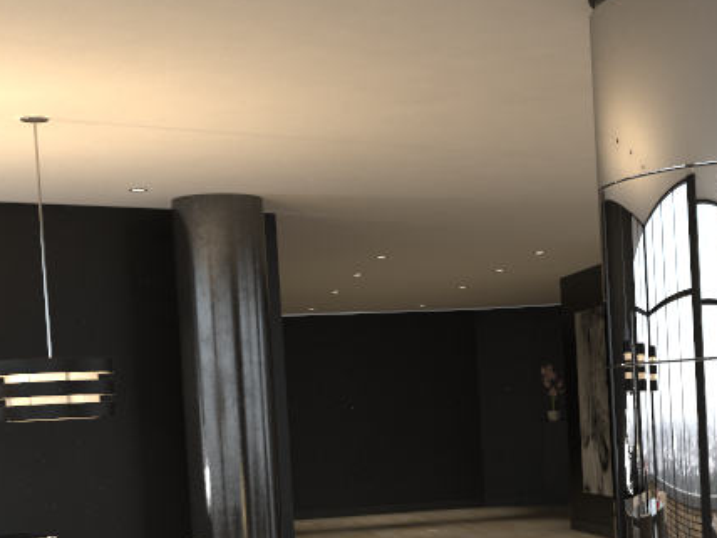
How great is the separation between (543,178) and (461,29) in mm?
3623

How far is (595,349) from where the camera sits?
48.0 ft

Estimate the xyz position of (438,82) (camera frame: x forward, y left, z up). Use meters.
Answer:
(6.36, -0.34, 0.77)

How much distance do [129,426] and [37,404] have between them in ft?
9.83

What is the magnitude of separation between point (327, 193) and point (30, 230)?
1.78m

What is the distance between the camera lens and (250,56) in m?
5.83

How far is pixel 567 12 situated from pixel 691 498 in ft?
5.97

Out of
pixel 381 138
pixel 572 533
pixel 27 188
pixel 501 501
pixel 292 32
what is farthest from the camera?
pixel 501 501

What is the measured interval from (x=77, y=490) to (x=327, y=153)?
110 inches

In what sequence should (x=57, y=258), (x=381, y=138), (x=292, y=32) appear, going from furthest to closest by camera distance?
(x=57, y=258)
(x=381, y=138)
(x=292, y=32)

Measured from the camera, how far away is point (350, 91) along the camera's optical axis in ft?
21.3

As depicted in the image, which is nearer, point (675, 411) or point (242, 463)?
point (675, 411)

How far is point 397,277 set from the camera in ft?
49.9

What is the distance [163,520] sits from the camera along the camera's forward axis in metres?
9.48

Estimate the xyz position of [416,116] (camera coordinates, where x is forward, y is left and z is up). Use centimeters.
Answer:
(705, -28, 70)

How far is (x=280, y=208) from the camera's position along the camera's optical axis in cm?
995

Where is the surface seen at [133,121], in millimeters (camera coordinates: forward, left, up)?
(6994, 996, 645)

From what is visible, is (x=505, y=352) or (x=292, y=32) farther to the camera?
(x=505, y=352)

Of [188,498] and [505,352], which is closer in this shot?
[188,498]

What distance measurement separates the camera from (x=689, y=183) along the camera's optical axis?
4.54m

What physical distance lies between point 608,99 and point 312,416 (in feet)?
50.6

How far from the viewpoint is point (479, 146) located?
7.89 meters

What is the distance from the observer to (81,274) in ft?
30.9
